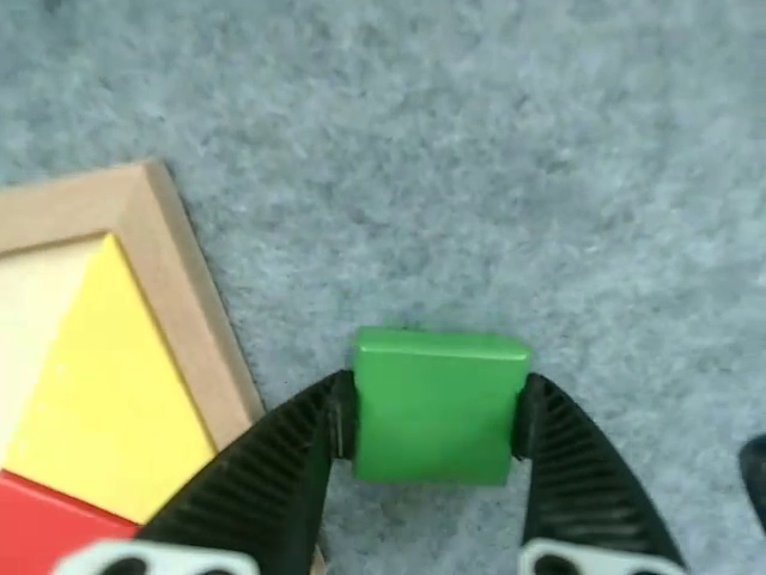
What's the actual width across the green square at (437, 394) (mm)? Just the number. 33
